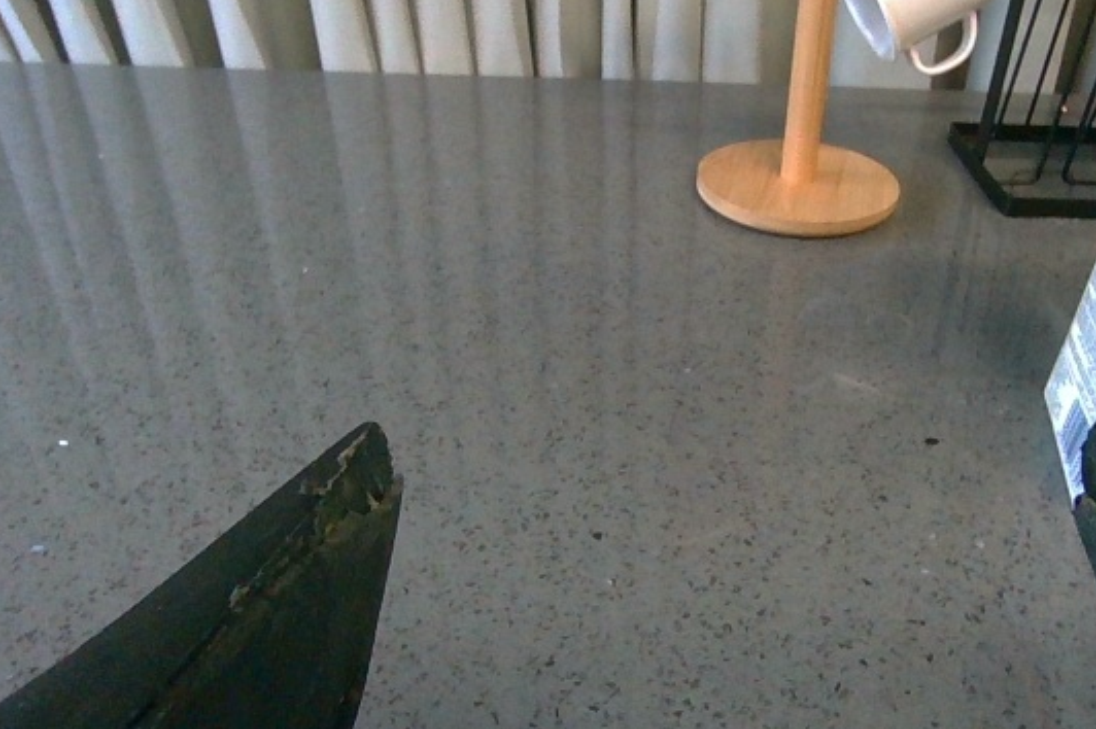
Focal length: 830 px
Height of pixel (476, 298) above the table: 0.0 cm
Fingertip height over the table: 15.3 cm
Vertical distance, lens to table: 22.0 cm
